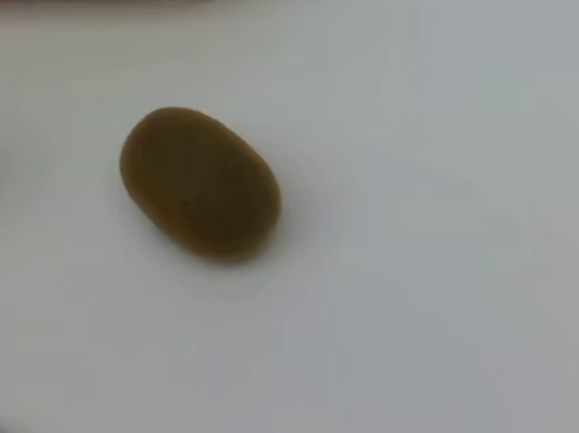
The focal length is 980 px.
Operator: Left of the end effector or right of it, where's the brown fruit?
Robot: Left
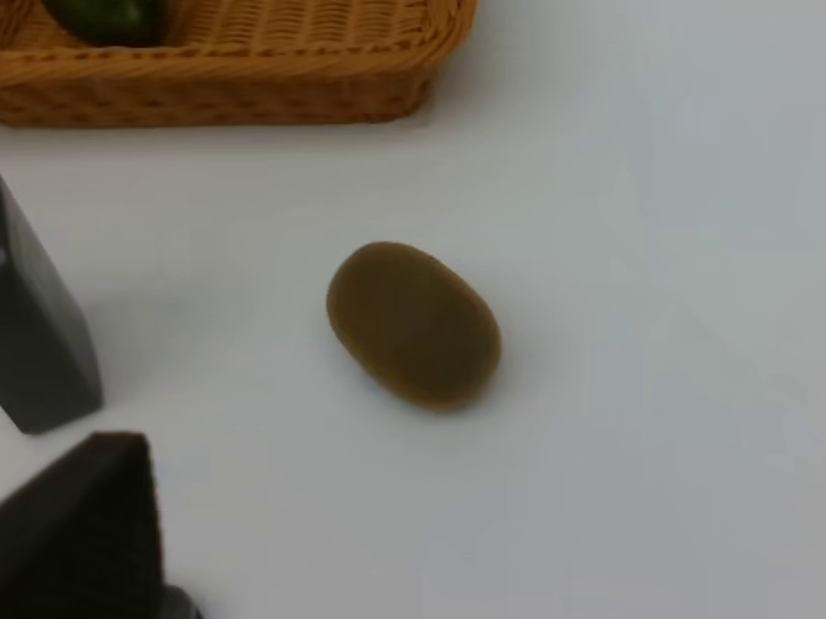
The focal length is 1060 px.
Operator: Left of the end effector or right of it, where's the brown fruit?
Robot: Left
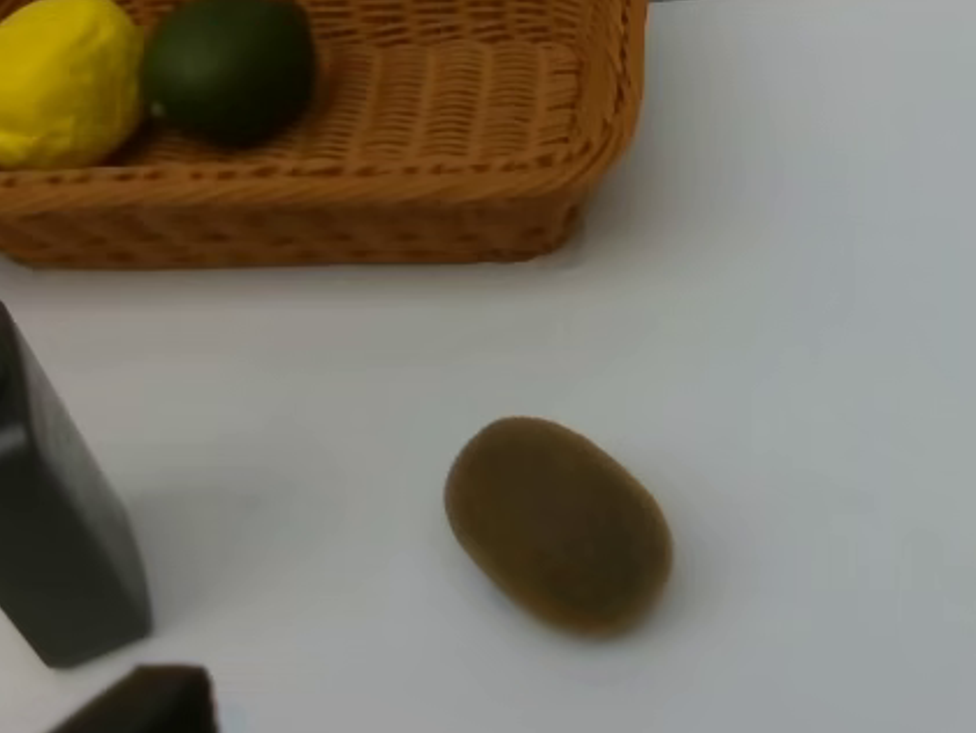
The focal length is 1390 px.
Operator: Left of the end effector or right of it, where's the brown fruit?
Robot: Left
